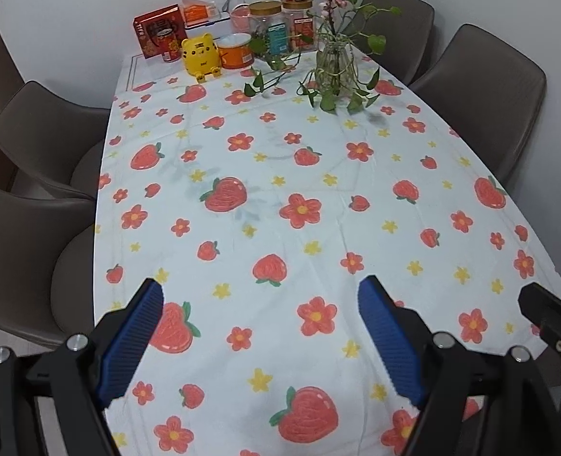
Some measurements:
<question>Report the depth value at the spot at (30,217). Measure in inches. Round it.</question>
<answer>26 inches.</answer>
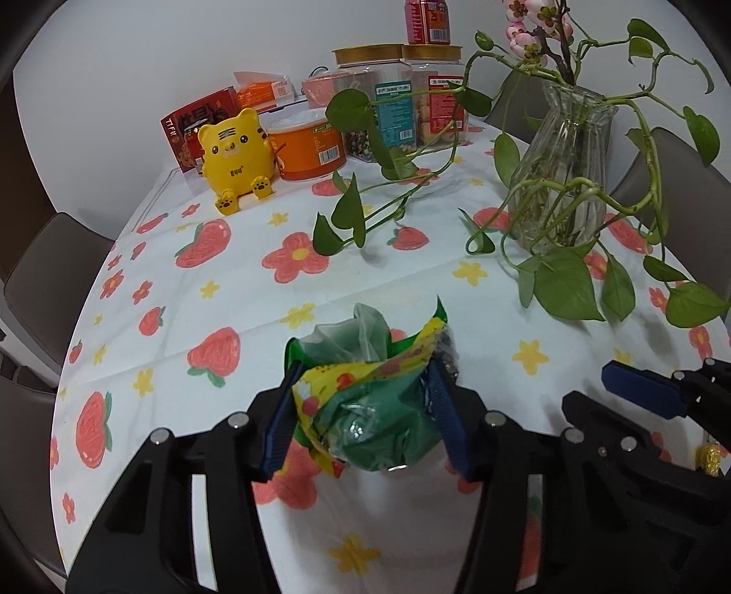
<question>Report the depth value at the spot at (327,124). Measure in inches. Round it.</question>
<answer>12 inches.</answer>
